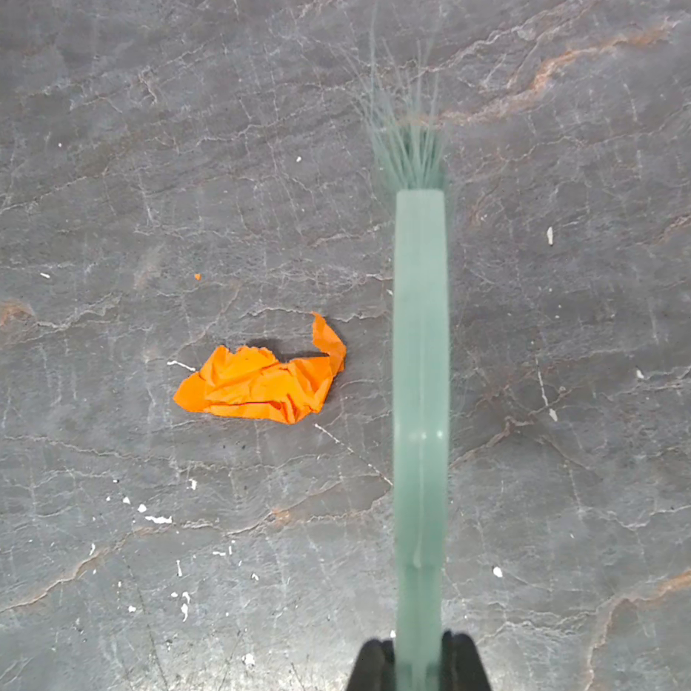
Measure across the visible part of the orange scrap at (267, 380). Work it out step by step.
True size ≈ 8.5 cm
Edge pixels: (185, 409), (346, 353)
Size in pixels = √((346 − 185)² + (409 − 353)²) = 170 px
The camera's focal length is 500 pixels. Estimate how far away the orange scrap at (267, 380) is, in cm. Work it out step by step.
Depth = focal length × true size / size in pixels = 500 × 8.5 / 170 = 25.0 cm
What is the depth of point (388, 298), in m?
0.263
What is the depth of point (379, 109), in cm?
27.8
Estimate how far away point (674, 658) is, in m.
0.234
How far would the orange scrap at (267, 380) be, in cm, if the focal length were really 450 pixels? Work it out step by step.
Depth = focal length × true size / size in pixels = 450 × 8.5 / 170 = 22.5 cm
